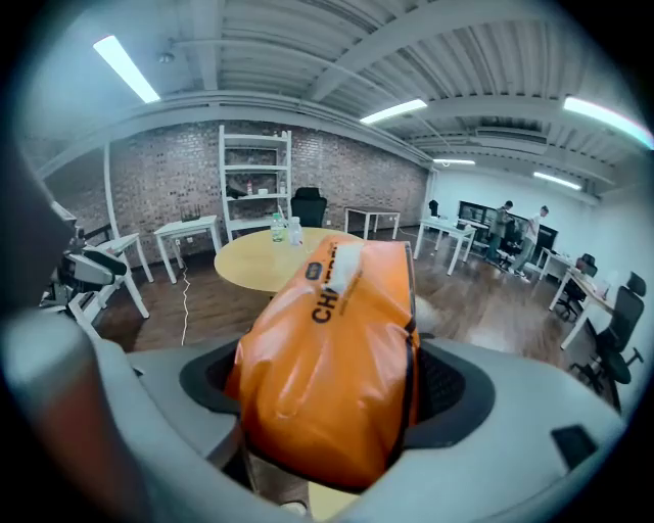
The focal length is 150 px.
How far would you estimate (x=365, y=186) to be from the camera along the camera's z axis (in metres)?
3.712

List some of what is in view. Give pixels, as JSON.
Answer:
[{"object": "packet", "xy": [329, 348]}]

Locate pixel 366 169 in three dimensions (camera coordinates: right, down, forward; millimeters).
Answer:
(952, -2220, 3535)

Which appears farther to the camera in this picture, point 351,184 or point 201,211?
point 351,184

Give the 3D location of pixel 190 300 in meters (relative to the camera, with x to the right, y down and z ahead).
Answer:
(-1.576, 0.506, 1.371)

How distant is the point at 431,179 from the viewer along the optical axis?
484.1cm

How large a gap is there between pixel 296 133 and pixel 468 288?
3948 mm

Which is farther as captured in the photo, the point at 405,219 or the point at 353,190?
the point at 405,219

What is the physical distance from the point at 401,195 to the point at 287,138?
13.046 feet

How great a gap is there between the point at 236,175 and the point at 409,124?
3928 mm

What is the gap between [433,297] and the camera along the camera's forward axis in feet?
5.399

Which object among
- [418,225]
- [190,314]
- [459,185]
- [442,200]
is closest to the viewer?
[190,314]

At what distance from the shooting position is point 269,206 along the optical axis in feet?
8.980

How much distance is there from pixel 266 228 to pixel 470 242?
4.200m

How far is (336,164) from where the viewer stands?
311.0cm

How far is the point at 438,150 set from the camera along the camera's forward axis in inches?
152.68

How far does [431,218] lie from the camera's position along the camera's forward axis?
2530 millimetres

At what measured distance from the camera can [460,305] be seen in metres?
1.470
